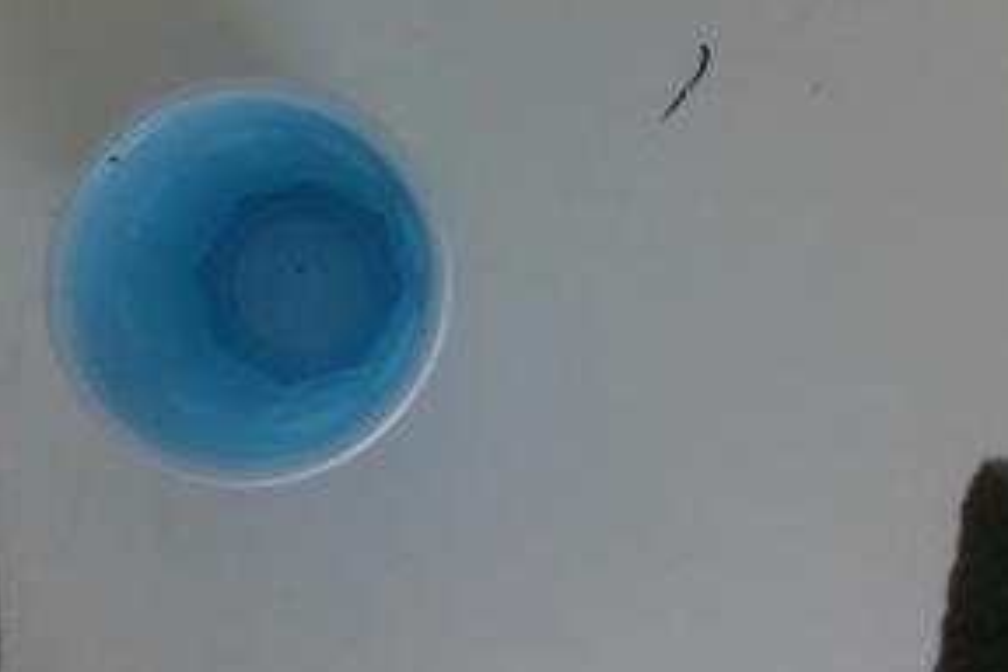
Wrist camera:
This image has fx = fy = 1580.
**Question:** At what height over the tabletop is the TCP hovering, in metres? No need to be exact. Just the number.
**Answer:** 0.23

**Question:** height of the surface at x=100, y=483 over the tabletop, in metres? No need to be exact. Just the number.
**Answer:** 0.00

